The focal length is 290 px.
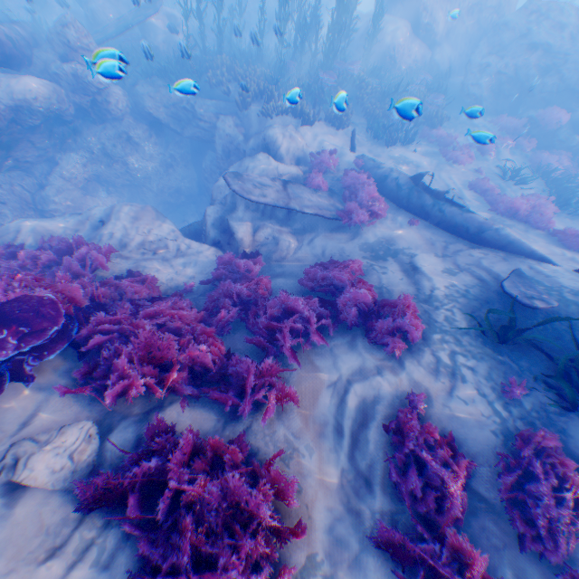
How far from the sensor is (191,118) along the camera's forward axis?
13.6 m

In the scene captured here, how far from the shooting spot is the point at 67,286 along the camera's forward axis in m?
4.88

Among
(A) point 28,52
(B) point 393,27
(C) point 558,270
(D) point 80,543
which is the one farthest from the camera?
(B) point 393,27

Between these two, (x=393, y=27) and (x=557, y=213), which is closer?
(x=557, y=213)

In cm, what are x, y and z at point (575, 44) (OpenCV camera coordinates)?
(1616, -1382, 1634)

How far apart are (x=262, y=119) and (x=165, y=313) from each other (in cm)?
1115

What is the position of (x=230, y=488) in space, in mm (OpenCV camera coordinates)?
(-660, 2212, 3225)

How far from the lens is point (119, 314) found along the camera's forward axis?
462 cm

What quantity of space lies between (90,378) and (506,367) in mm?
6634

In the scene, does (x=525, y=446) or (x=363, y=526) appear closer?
(x=363, y=526)

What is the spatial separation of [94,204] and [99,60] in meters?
10.1

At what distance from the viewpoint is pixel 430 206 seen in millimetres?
9641

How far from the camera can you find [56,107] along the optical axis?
11062mm

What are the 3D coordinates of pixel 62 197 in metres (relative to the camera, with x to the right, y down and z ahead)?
(-9.53, -3.86, 12.18)

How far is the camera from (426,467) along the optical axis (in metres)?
4.07

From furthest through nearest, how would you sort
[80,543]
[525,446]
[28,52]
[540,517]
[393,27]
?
1. [393,27]
2. [28,52]
3. [525,446]
4. [540,517]
5. [80,543]

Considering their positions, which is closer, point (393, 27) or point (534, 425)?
point (534, 425)

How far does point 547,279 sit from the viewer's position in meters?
6.70

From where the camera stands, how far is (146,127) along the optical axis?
14.1 metres

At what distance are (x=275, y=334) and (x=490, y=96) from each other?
67.7ft

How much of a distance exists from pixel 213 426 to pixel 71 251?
586cm

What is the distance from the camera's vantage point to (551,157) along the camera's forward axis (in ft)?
47.1

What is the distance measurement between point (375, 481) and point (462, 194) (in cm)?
1245
